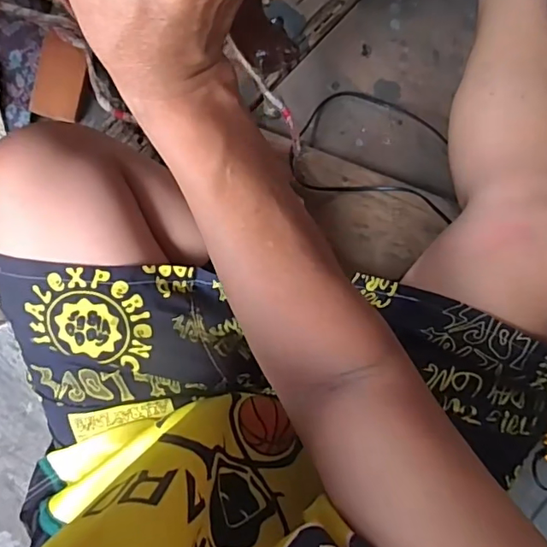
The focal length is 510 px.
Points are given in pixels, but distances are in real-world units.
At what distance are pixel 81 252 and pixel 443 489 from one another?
30.8 centimetres

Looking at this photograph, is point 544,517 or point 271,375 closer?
point 271,375

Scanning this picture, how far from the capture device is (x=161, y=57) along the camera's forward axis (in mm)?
228

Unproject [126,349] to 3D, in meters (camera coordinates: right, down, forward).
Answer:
(-0.124, 0.064, 0.438)

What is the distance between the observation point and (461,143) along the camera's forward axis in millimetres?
505

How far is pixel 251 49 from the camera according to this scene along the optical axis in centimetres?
46.4

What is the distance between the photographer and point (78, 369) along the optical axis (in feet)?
1.438

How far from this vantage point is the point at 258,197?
28.5cm

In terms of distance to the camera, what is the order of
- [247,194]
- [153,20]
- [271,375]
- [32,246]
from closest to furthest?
1. [153,20]
2. [247,194]
3. [271,375]
4. [32,246]

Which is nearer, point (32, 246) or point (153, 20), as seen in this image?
point (153, 20)

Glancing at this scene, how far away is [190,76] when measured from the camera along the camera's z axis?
0.245m

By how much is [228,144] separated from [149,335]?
22.4 cm

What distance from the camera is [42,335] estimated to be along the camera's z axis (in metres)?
0.429

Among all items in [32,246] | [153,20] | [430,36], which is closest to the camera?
[153,20]

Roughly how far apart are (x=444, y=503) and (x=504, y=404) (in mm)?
201

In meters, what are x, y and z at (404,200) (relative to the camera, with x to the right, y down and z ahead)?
(0.162, -0.091, 0.622)

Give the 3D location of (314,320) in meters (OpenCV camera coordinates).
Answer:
(0.024, 0.027, 0.301)

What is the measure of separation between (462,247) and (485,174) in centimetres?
7.5

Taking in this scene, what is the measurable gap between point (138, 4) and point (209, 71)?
0.059 m

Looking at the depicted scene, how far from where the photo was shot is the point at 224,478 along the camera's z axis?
35.8 centimetres

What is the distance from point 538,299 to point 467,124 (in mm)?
193

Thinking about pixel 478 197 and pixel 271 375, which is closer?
pixel 271 375

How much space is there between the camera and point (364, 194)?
62.6 centimetres
